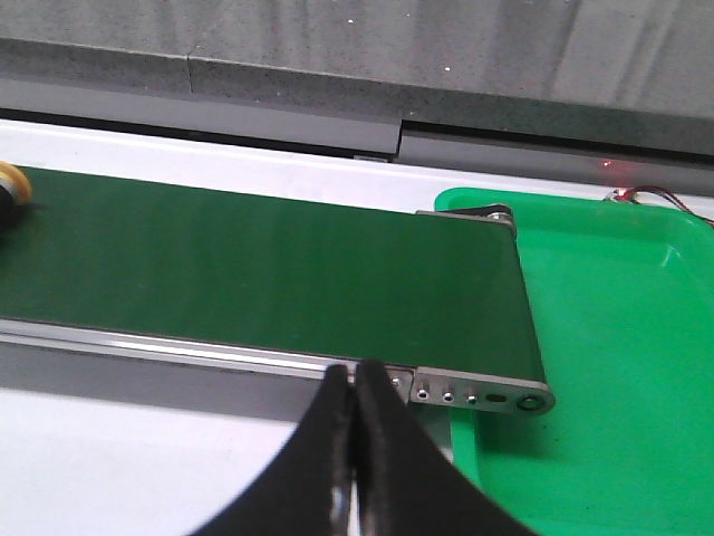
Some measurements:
Q: Find the distance between the spot at (503,386) and the camera. I need it in metres. A rough figure will do. Tell me briefly.
A: Roughly 0.31 metres from the viewpoint.
Q: For this photo, is the spot at (364,219) or the spot at (177,516) closer to the camera? Tell me briefly.
A: The spot at (177,516), it seems.
Q: Give me the depth of the spot at (269,266). I need it in metres. A rough figure will do. Tell me briefly.
A: The spot at (269,266) sits about 0.37 metres away.
Q: How do the spot at (248,266) and the spot at (300,69) compare, which is closer to the camera? Tell me briefly.
A: The spot at (248,266), by the look of it.
Q: Could you tell me how far apart the spot at (248,266) and the spot at (364,219) really are in metres? A rough figure will do. Tell me briefly.
A: Roughly 0.10 metres.
